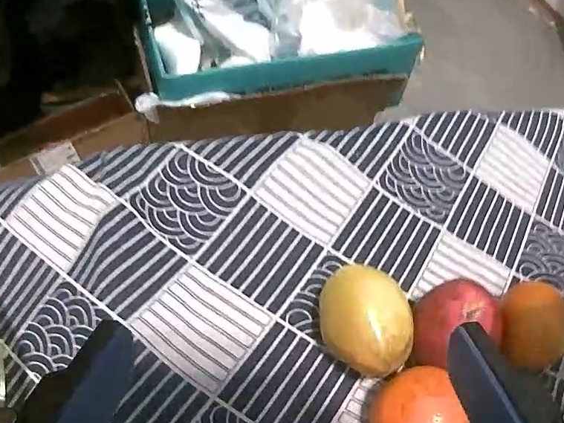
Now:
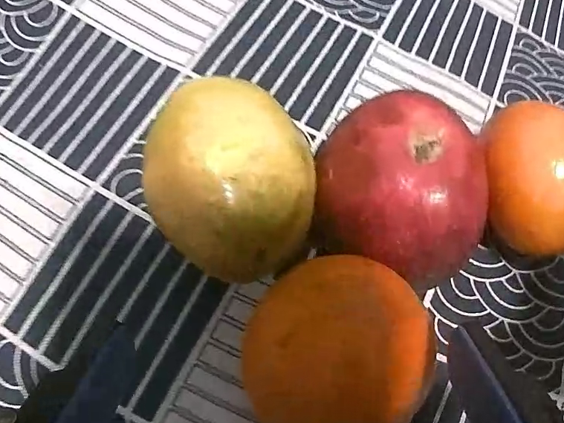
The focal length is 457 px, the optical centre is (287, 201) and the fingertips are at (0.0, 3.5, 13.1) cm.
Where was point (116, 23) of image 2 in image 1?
[281, 207]
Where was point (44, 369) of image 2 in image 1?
out of view
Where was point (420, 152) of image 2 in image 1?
[469, 315]
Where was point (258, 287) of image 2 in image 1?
[373, 381]
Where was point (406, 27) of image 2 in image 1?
[461, 221]
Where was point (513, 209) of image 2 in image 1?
[517, 345]
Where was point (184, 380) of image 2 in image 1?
out of view
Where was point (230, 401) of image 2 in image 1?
out of view
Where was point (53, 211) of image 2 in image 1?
[249, 330]
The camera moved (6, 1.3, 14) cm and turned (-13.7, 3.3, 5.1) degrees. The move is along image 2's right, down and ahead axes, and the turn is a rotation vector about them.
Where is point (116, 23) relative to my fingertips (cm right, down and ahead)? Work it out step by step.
Match in image 1: (281, 207)
Lens distortion: too large to triangulate
Depth ≈ 21.3 cm
Right of the camera ≈ -8.9 cm
Down from the camera ≈ -9.2 cm
From the fingertips = (right, down, depth) - fingertips = (-8.9, -9.2, 21.3) - (0.0, 3.5, 13.1) = (-8.9, -12.7, 8.2) cm
Is that point where the fingertips would close? no
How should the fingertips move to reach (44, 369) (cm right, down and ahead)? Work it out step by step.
Match in image 1: out of view, so can't triangulate
Depth ≈ 14.8 cm
Right of the camera ≈ -9.3 cm
Down from the camera ≈ 6.4 cm
From the fingertips = (right, down, depth) - fingertips = (-9.3, 6.4, 14.8) - (0.0, 3.5, 13.1) = (-9.3, 2.9, 1.7) cm
Is that point where the fingertips would close? no
